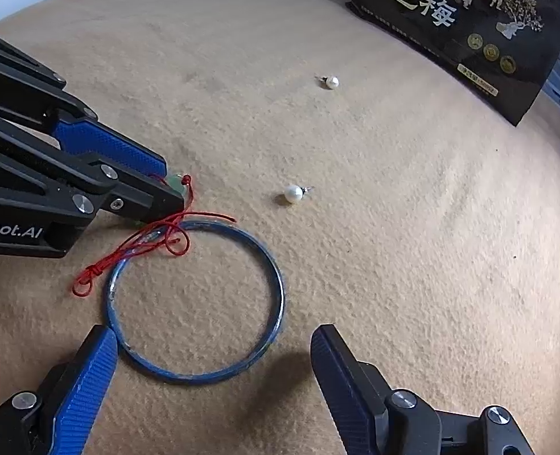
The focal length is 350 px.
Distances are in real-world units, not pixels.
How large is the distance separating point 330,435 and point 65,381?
9.2 cm

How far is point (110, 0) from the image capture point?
0.275 metres

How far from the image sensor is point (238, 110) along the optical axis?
19.6 cm

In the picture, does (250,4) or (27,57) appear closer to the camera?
(27,57)

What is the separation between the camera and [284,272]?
0.144 meters

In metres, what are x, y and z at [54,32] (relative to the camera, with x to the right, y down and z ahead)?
(-0.191, -0.180, 0.230)

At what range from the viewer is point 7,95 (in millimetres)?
93

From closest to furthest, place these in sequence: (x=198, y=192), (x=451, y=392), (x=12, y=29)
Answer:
(x=451, y=392) < (x=198, y=192) < (x=12, y=29)

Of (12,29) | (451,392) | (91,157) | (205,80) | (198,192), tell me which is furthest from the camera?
(12,29)

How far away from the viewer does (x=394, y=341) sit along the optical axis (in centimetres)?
13.5

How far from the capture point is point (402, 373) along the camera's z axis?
0.128 m

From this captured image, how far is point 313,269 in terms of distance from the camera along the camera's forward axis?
0.147 m

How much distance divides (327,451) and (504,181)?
0.211m

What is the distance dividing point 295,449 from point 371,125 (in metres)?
0.183

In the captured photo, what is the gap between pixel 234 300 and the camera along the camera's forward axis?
0.133 metres

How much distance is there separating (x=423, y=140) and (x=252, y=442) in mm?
201

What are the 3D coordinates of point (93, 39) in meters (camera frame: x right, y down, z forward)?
(-0.144, -0.157, 0.226)

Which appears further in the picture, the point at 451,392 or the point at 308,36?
the point at 308,36

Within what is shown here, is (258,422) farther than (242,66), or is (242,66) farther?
(242,66)

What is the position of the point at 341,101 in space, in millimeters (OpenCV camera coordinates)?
(43, -83, 221)

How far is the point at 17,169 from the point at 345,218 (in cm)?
13.7

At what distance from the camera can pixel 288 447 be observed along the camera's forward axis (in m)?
0.106
